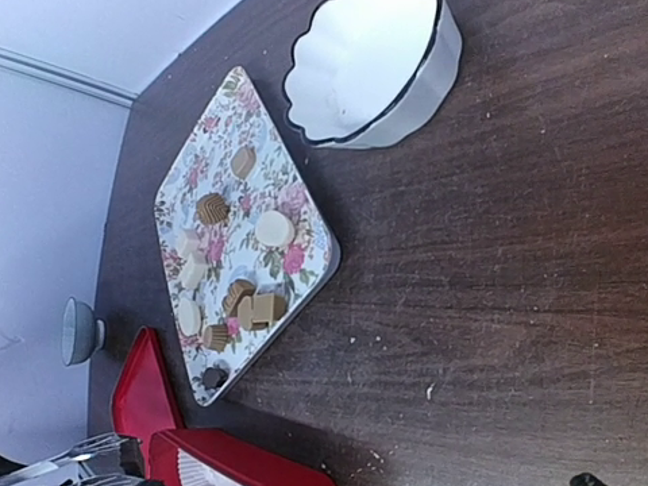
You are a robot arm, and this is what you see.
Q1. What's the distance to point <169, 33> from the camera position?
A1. Along the camera's viewing axis, point <169, 33> is 0.675 m out.

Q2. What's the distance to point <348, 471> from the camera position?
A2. Along the camera's viewing axis, point <348, 471> is 0.269 m out.

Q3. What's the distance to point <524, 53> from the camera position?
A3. Along the camera's viewing axis, point <524, 53> is 0.235 m out.

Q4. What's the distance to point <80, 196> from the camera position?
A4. Along the camera's viewing axis, point <80, 196> is 0.793 m out.

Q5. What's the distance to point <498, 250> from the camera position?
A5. Along the camera's viewing axis, point <498, 250> is 0.227 m out.

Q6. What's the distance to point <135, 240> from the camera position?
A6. Along the camera's viewing axis, point <135, 240> is 0.642 m out.

